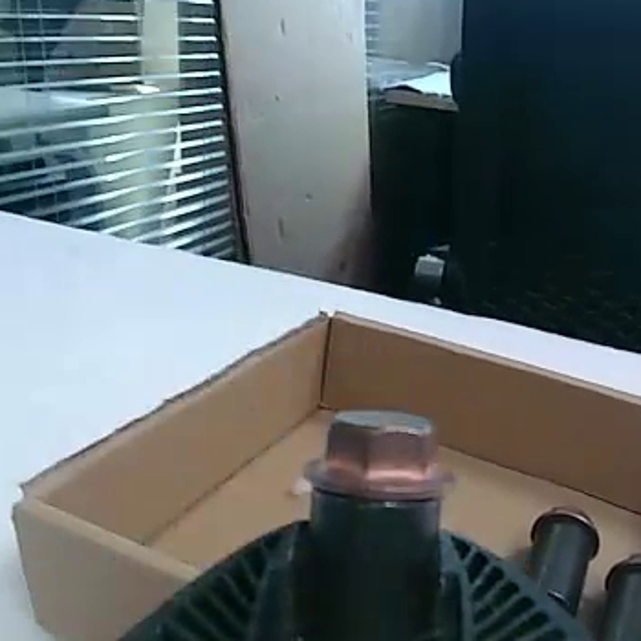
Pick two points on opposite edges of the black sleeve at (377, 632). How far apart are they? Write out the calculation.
Physical span ≈ 2.0 cm
Opposite edges: (296, 630), (432, 634)
Span in pixels = √((432 - 296)² + (634 - 630)²) = 136 px
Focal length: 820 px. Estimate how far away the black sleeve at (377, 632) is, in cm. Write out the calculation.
Depth = focal length · physical span / span in pixels = 820 · 2.0 / 136 = 12.1 cm
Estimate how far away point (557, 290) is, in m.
0.722
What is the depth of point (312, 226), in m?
1.171
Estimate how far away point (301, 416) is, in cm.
30.9
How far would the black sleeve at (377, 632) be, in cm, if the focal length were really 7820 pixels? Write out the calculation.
Depth = focal length · physical span / span in pixels = 7820 · 2.0 / 136 = 115.0 cm
